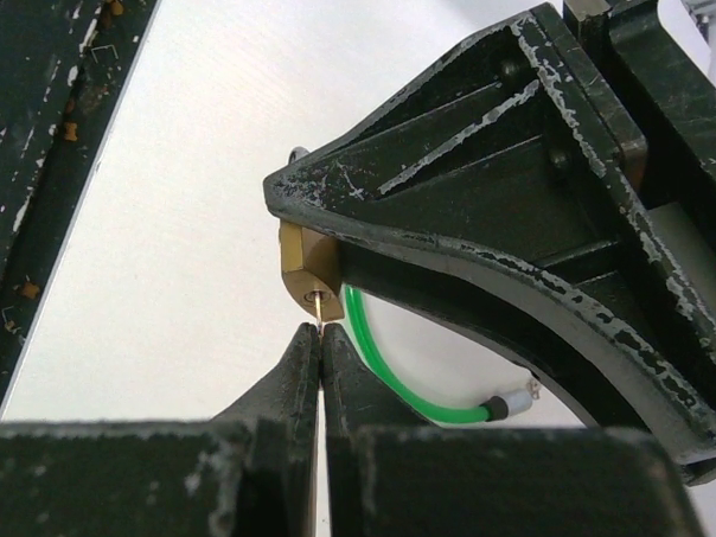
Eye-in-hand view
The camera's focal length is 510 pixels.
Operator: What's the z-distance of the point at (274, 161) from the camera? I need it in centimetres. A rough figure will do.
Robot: 33 centimetres.
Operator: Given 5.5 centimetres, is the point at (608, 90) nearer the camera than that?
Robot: No.
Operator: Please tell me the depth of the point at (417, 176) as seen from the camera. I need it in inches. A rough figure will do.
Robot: 5 inches.
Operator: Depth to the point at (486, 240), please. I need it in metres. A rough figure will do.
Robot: 0.12 metres.
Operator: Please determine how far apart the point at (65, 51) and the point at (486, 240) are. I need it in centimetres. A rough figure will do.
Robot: 24 centimetres.
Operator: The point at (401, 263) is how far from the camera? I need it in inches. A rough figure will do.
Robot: 7 inches.
